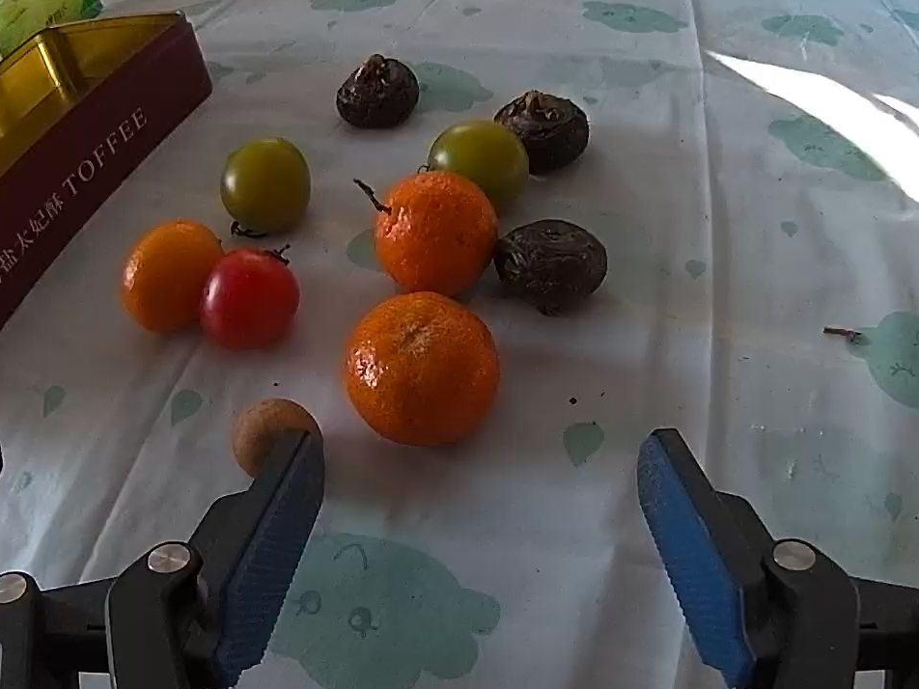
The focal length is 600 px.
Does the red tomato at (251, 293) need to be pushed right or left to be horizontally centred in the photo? right
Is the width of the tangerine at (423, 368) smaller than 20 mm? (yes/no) no
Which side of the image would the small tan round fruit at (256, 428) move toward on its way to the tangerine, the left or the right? right
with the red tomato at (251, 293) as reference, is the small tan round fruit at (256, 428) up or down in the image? down
